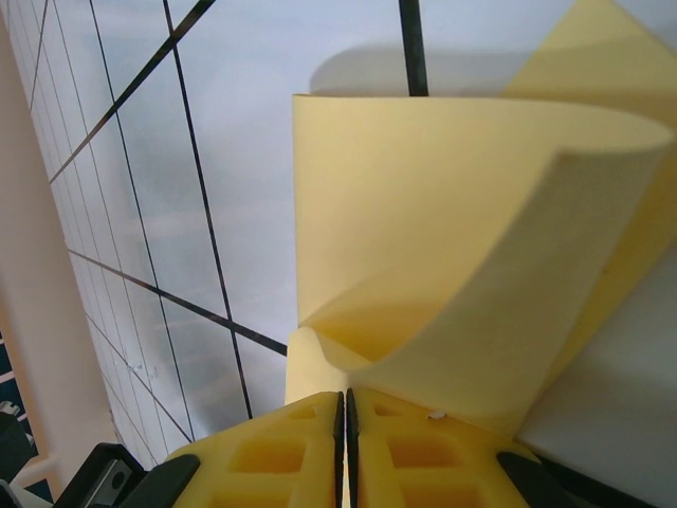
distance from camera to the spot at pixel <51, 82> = 14.6 inches
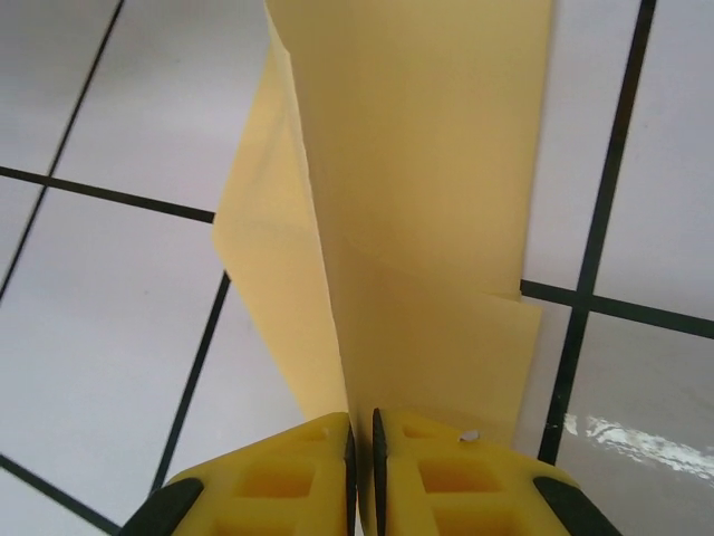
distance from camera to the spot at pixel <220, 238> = 5.6 inches
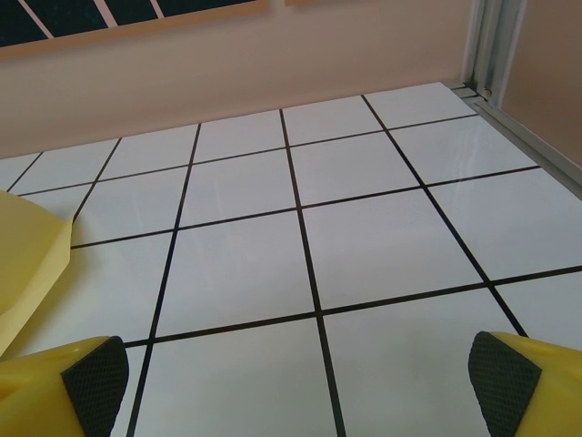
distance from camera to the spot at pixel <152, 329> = 8.5 inches
